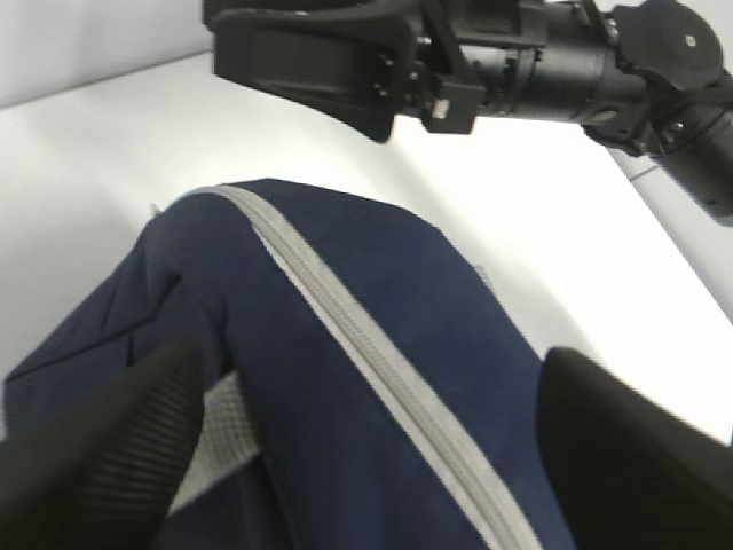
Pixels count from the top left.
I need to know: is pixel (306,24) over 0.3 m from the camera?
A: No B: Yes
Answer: A
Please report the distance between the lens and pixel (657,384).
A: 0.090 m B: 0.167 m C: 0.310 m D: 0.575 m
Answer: D
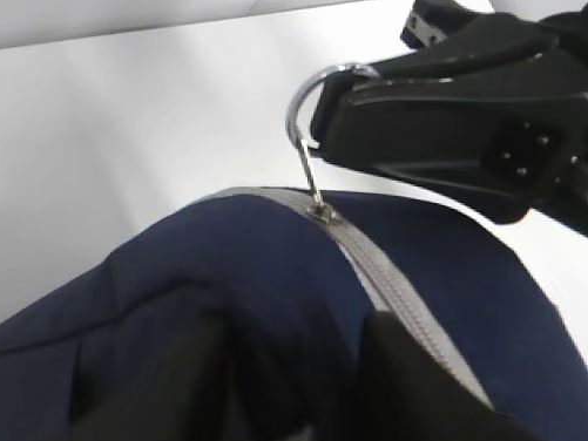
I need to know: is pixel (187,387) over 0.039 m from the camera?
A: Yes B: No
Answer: A
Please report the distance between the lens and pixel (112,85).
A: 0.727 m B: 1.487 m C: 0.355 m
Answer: C
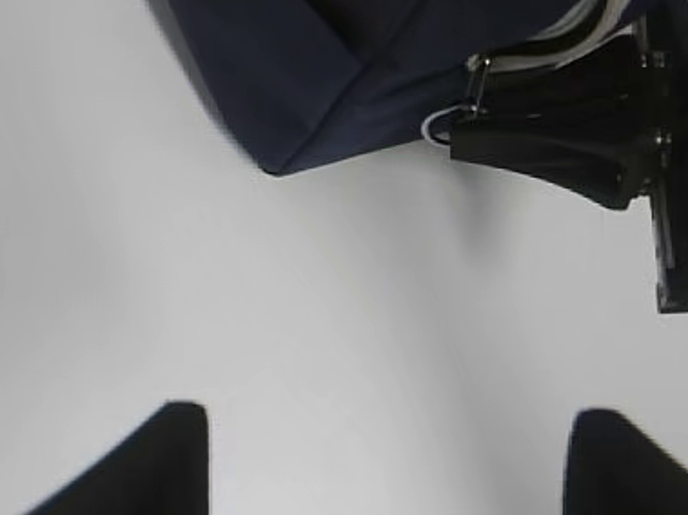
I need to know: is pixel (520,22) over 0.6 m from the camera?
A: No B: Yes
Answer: A
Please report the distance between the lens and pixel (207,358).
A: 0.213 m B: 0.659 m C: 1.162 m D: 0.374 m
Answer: D
